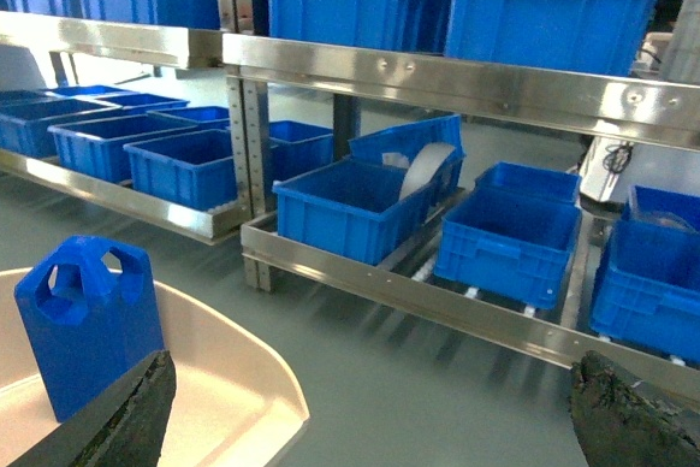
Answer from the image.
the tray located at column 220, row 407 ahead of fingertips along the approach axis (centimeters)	10.2
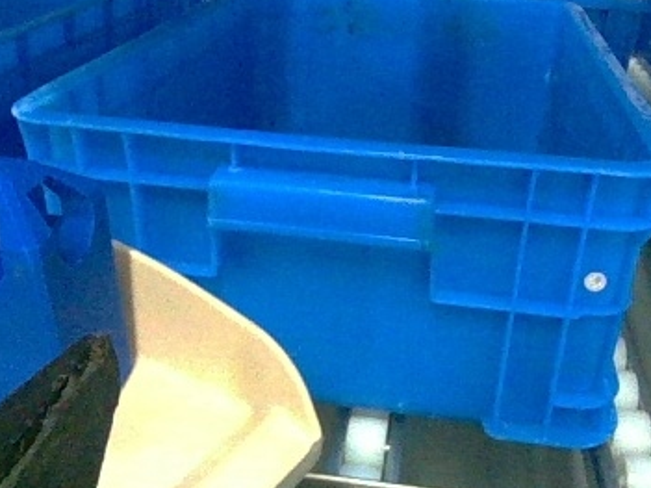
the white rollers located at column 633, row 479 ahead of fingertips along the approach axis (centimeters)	18.1
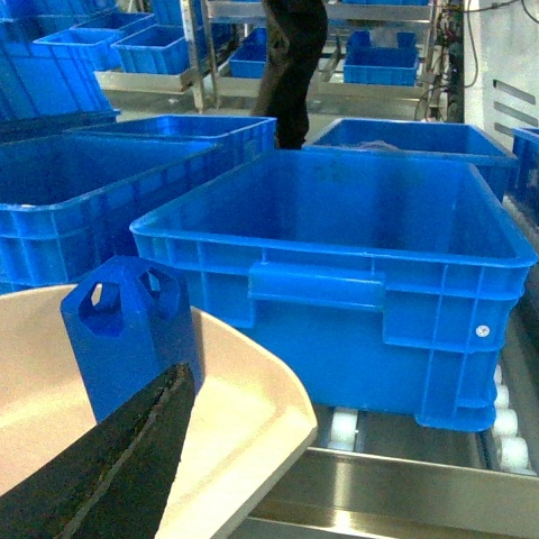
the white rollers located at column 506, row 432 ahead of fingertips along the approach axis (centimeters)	20.3
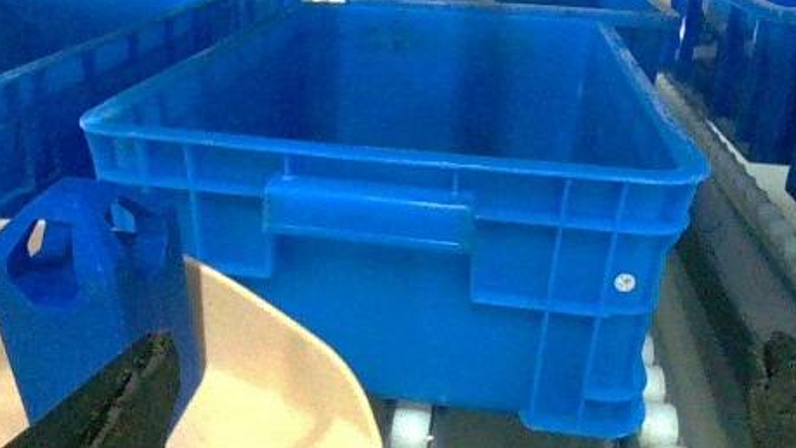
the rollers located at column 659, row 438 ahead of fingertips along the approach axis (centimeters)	20.7
